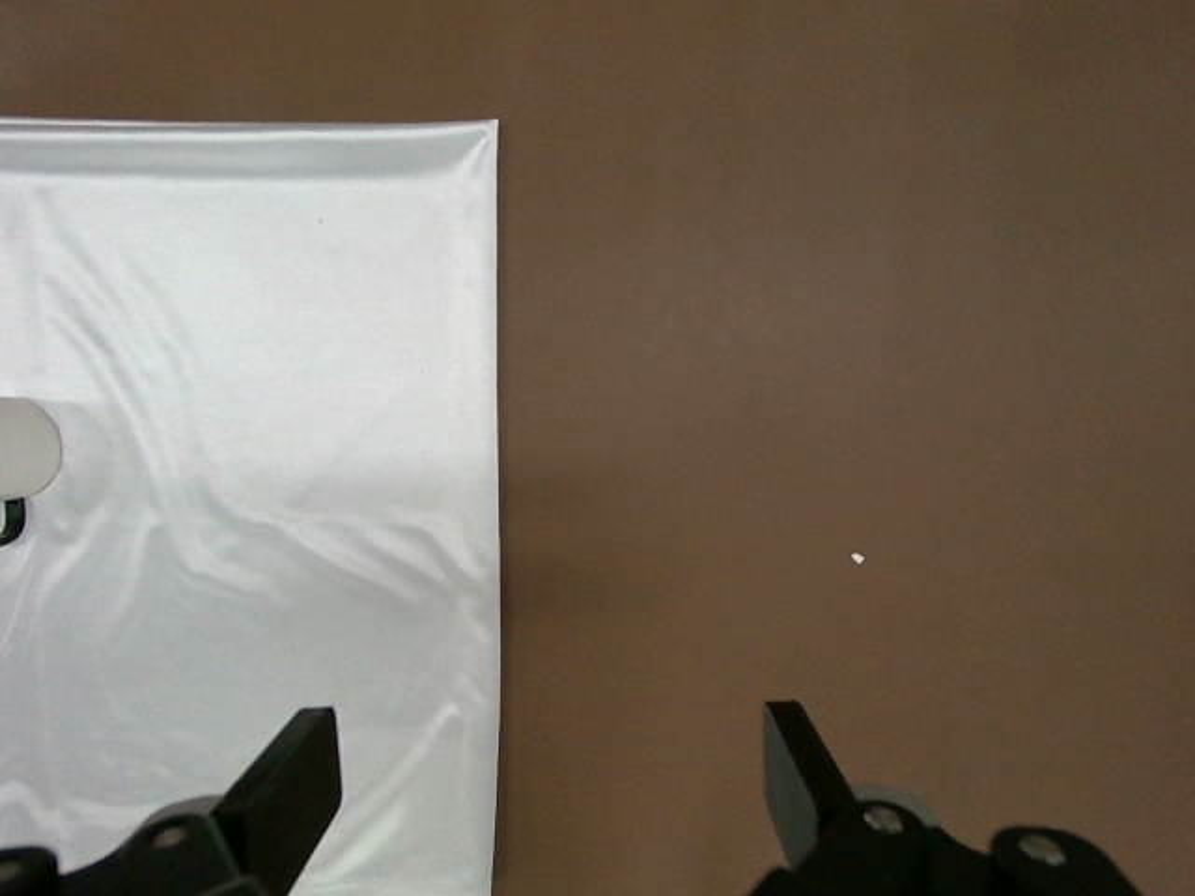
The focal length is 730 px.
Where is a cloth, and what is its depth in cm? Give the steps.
Location: (247, 312)
Endpoints: (30, 507), (497, 507)
Size in the image = 497 − 30 = 467 px
Physical size ≈ 41.4 cm
Depth = focal length × physical size ÷ size in the image = 730 × 41.4 ÷ 467 = 64.7 cm
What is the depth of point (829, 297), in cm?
58.4
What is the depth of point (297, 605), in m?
0.628
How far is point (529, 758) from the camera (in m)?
0.634
